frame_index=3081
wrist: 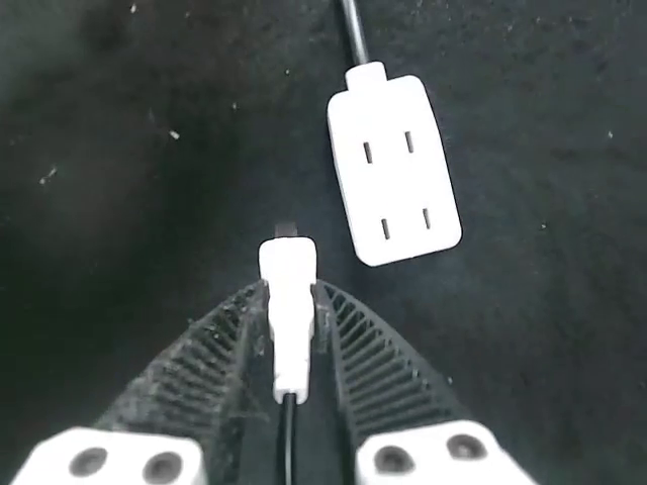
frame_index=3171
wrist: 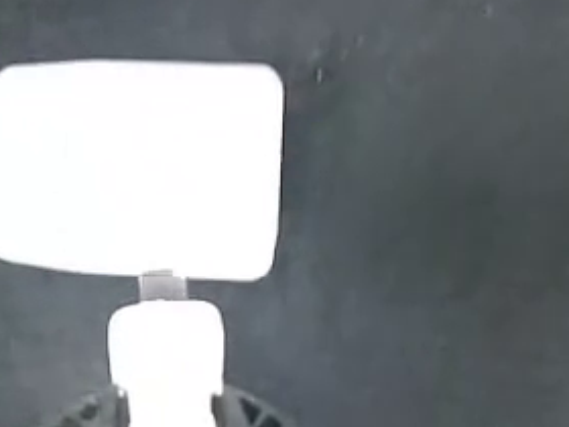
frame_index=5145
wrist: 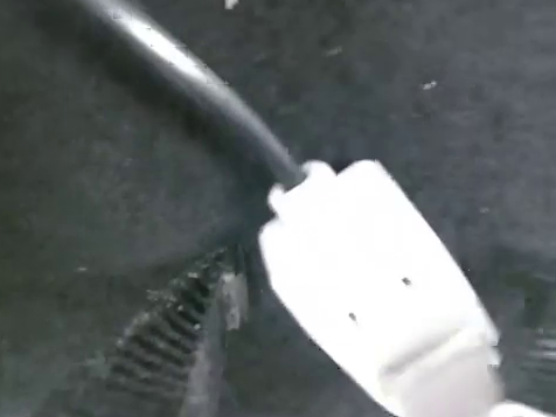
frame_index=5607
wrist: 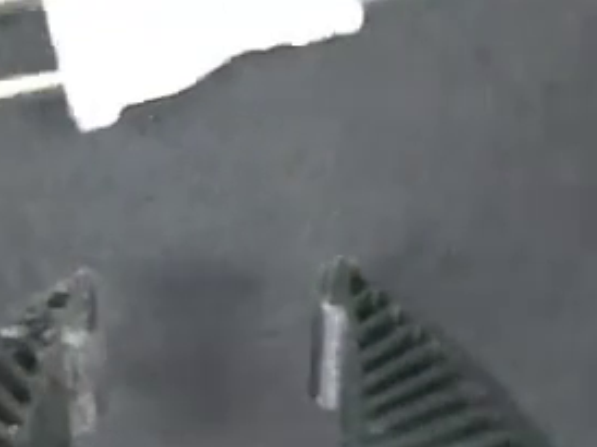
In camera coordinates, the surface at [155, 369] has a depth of 17cm.
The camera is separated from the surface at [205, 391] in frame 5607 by 17cm.
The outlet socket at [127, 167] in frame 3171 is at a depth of 15cm.
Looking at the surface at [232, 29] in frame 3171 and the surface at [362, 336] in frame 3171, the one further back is the surface at [362, 336] in frame 3171.
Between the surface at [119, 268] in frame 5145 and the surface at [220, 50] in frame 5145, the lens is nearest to the surface at [220, 50] in frame 5145.
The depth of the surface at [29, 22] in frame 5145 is 10cm.
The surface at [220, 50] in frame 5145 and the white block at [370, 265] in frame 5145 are 5cm apart.
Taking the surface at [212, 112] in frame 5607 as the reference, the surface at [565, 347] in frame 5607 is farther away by 3cm.
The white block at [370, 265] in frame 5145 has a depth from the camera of 10cm.
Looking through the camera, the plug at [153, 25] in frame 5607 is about 14cm away.
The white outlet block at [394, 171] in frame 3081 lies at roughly 13cm from the camera.
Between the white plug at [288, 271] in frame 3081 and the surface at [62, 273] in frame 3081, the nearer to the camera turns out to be the white plug at [288, 271] in frame 3081.
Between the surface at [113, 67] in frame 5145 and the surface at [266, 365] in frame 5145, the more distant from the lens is the surface at [266, 365] in frame 5145.
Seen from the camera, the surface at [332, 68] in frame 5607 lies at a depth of 14cm.
